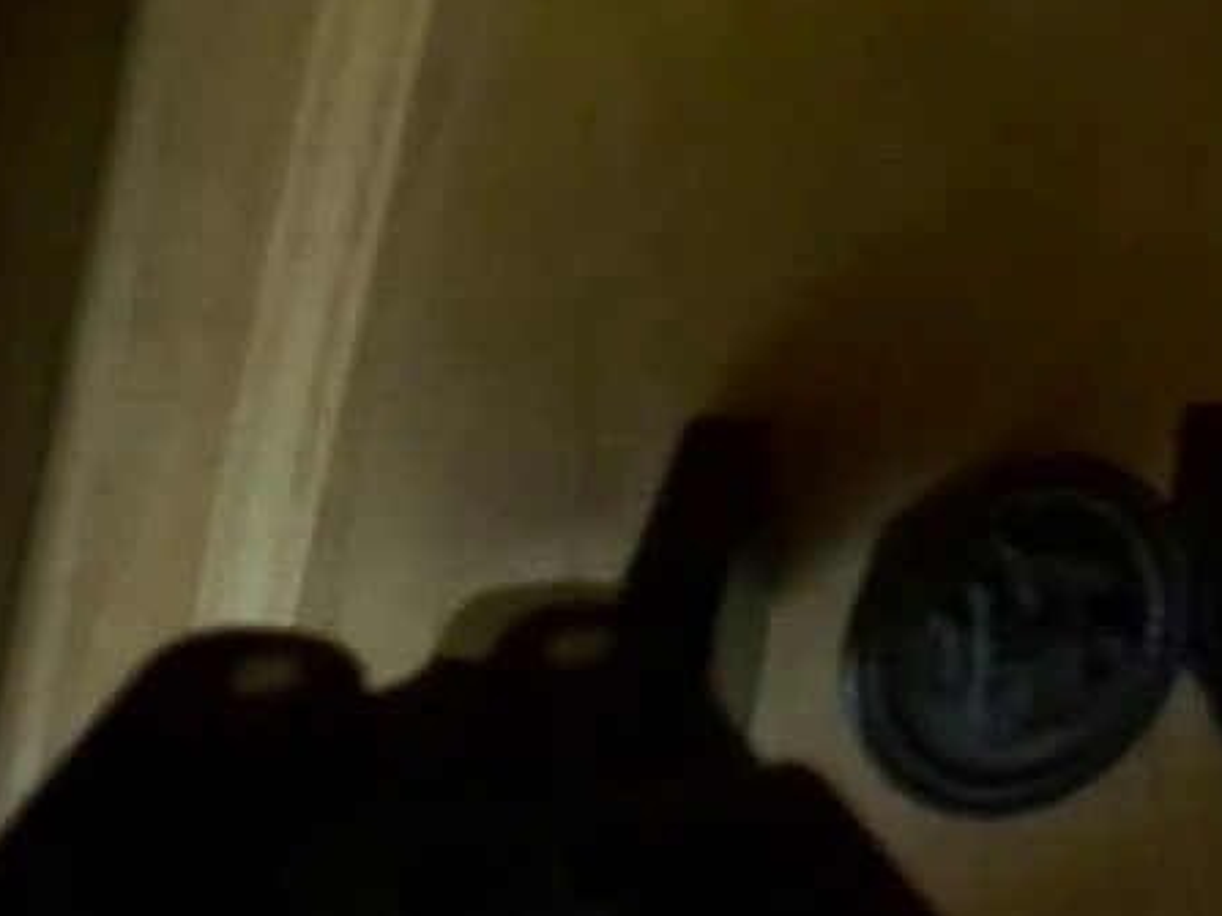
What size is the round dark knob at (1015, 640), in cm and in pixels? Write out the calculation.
Real size: about 2.8 cm
Edge pixels: (1015, 460), (1015, 810)
Apparent size = 810 - 460 = 350 px
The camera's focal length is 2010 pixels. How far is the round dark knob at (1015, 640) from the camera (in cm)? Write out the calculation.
Depth = focal length * real size / apparent size = 2010 * 2.8 / 350 = 16.1 cm
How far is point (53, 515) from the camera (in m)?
0.15
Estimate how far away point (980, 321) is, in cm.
16.7
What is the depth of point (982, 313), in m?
0.17
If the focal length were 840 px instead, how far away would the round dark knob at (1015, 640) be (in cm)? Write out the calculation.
Depth = focal length * real size / apparent size = 840 * 2.8 / 350 = 6.7 cm
